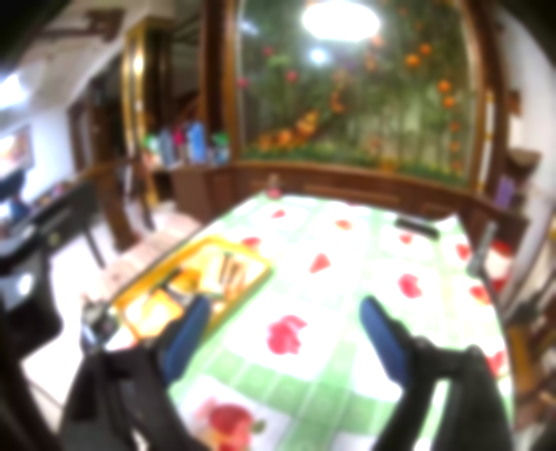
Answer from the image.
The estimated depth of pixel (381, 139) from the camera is 122.0 centimeters.
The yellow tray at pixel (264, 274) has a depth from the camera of 41.3 centimeters.
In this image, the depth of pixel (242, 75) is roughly 123.8 centimeters.
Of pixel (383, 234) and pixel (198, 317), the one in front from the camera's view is pixel (198, 317).
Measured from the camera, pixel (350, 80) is 105.1 centimeters away.
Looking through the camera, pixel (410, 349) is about 6.3 centimeters away.
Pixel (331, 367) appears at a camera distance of 26.5 centimeters.
